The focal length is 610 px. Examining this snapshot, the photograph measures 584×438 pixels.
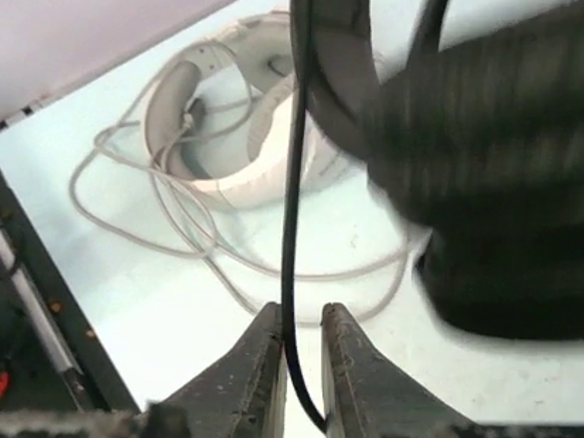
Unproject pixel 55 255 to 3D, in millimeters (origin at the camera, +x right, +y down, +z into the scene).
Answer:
(-203, 31, 527)

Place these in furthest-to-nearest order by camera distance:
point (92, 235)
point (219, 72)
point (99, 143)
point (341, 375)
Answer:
point (219, 72)
point (99, 143)
point (92, 235)
point (341, 375)

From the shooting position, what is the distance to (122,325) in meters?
0.477

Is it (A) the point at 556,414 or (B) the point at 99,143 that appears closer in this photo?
(A) the point at 556,414

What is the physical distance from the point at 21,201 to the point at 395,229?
343 mm

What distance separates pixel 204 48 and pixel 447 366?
35.4 cm

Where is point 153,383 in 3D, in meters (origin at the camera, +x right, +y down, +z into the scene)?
(-0.102, 0.121, 0.445)

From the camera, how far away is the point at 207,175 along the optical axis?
21.72 inches

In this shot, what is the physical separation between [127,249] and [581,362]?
0.363 meters

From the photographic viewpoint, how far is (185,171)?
0.512m

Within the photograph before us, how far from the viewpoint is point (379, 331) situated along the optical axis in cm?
44.2

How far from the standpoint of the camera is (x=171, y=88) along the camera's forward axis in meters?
0.561

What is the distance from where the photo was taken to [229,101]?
60.3 cm

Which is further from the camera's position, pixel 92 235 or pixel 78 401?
pixel 92 235

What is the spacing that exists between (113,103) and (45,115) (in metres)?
0.073

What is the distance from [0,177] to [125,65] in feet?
0.563

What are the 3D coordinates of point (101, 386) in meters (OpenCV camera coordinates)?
(-0.145, 0.127, 0.459)

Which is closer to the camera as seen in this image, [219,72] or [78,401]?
[78,401]

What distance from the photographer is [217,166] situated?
1.828ft

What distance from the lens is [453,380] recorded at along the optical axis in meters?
0.412

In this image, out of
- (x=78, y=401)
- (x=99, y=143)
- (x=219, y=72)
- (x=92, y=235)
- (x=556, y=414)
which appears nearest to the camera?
(x=556, y=414)

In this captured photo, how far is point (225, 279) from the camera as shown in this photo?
485 millimetres

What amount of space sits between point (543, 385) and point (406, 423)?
1.214ft
